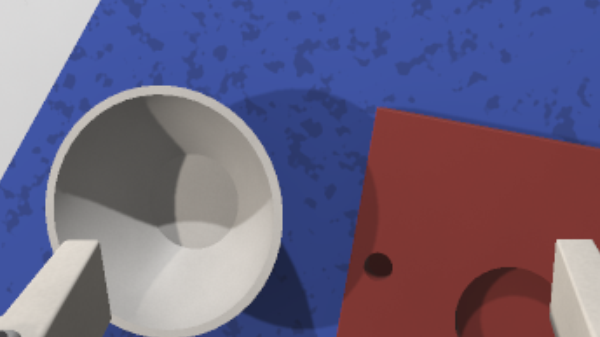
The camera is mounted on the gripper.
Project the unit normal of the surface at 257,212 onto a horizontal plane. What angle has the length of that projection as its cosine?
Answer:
approximately 44°
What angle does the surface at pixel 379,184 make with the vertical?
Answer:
approximately 90°
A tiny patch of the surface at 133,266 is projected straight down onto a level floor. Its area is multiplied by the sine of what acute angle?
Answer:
approximately 43°
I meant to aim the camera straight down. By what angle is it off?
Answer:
approximately 17°
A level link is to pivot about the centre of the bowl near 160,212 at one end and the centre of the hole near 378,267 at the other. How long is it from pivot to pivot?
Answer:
approximately 6.9 cm
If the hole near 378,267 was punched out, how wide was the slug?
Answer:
approximately 1.0 cm
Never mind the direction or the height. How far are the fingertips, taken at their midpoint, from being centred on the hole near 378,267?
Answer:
approximately 2.6 cm
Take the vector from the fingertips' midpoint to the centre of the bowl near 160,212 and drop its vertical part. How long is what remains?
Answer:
approximately 7.9 cm
